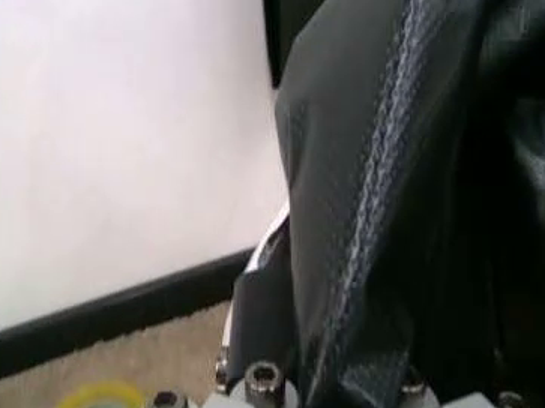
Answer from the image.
Q1. From where this photo was taken, how far away is the spot at (x=248, y=59)? I need it in m.
A1. about 0.477 m

Q2. From where this photo was taken, how far away is the spot at (x=138, y=369)? I need it in m.
A2. about 0.548 m

Q3. From where this photo was taken, how far away is the spot at (x=32, y=281)? I need it in m.
A3. about 0.503 m

Q4. From where this photo was taken, how far away is the spot at (x=317, y=393)? I need it in m.
A4. about 0.088 m

Q5. From where this photo was taken, how far away is the spot at (x=242, y=57)? I need it in m.
A5. about 0.476 m

Q6. From where this photo was taken, how far away is the spot at (x=180, y=327)? I need it in m.
A6. about 0.581 m

Q7. What's the depth to the spot at (x=44, y=302)? I need it in m.
A7. about 0.521 m

Q8. If I drew a straight line from the spot at (x=248, y=59) to the spot at (x=32, y=281), how long would it be? I need it in m.
A8. about 0.284 m

